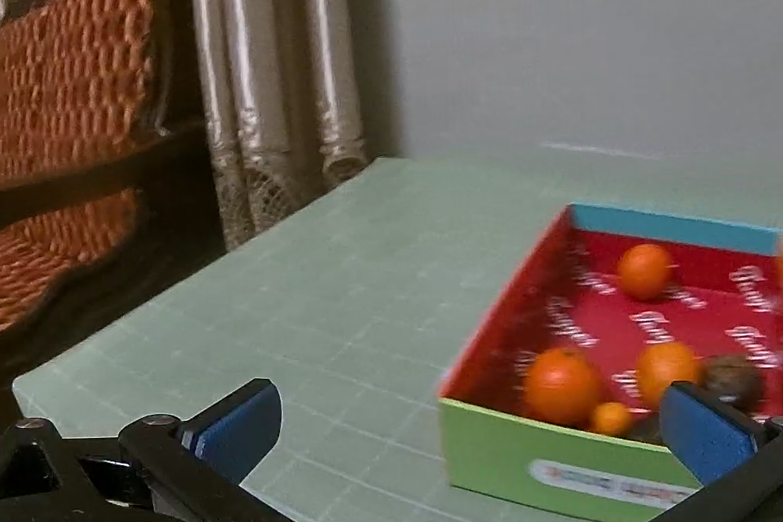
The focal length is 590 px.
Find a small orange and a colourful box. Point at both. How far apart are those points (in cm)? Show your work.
Small orange: at (643, 267), depth ≈ 39.9 cm
Colourful box: at (734, 299), depth ≈ 40.7 cm
Offset in the image plane ≈ 8.1 cm
Depth offset = 40.7 - 39.9 = 0.8 cm
Straight-line distance = sqrt(offset in the image plane^2 + depth offset^2) = sqrt(8.1^2 + 0.8^2) = 8.1 cm
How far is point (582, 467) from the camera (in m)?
0.229
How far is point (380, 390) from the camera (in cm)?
34.0
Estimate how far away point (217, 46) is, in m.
0.671
